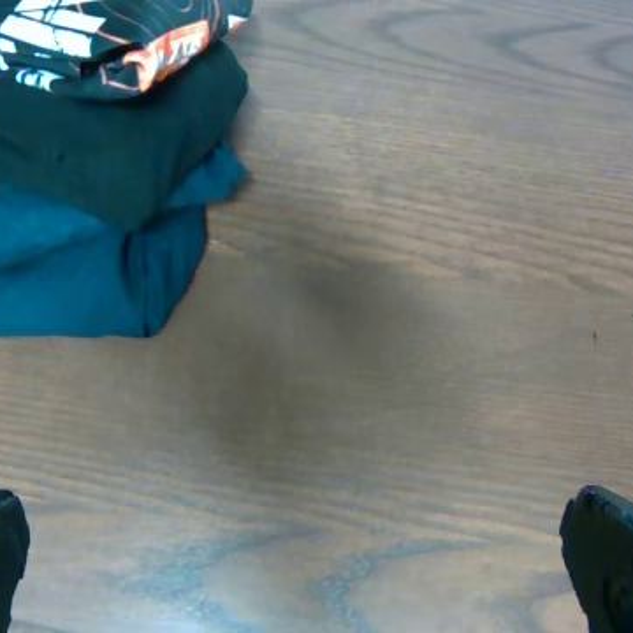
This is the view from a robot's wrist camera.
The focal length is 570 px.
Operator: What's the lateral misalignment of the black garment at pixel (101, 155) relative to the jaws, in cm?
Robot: 10.9 cm to the left.
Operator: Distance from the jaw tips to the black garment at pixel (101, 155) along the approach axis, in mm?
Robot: 251 mm.
